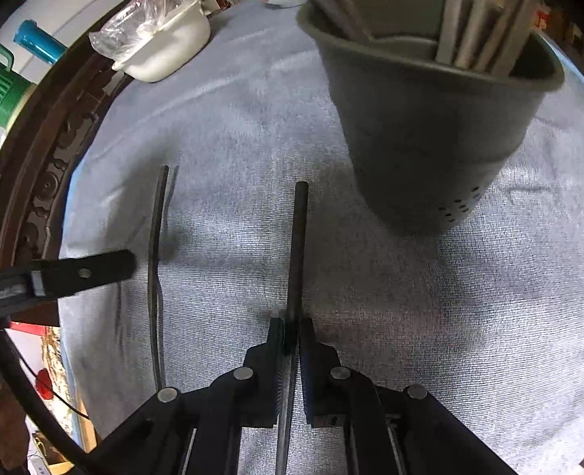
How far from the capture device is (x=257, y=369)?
8.2cm

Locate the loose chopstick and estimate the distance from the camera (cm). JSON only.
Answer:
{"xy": [156, 258], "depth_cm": 16.6}

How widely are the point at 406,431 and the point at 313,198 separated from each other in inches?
4.62

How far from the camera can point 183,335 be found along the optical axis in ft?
0.457

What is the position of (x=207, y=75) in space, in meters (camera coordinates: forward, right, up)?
(0.234, -0.098, 0.194)

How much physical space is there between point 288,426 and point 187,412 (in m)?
0.067

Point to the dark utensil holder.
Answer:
(425, 117)

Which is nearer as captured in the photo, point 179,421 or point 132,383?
point 179,421

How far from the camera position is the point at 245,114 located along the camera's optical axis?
17.9 cm

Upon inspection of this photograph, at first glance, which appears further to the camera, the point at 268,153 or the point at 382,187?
the point at 268,153

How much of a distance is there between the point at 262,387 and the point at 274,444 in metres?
0.067

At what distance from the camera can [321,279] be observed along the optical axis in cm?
12.0

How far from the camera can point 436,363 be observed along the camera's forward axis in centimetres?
8.8

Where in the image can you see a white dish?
(164,44)

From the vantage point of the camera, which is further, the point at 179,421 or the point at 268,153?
the point at 268,153

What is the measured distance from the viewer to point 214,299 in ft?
0.452

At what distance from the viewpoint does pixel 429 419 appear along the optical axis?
49 millimetres

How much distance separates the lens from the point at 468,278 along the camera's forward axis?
9.4 cm

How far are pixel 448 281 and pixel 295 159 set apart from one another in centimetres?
10.9

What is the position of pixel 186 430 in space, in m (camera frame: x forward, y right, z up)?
(0.055, -0.034, -0.060)
